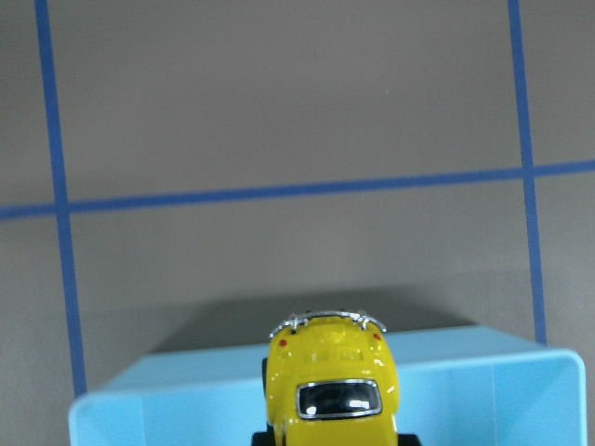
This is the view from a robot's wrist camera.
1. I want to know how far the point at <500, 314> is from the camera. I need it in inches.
Estimated at 15.0 inches.
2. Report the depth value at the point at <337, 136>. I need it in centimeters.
Around 36.4 centimeters.
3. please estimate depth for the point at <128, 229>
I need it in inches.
Roughly 13.9 inches from the viewpoint.
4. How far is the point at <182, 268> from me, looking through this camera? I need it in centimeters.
Approximately 35.6 centimeters.
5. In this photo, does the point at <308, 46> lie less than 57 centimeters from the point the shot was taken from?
yes
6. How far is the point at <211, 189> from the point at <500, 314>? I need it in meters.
Straight line: 0.275 meters.
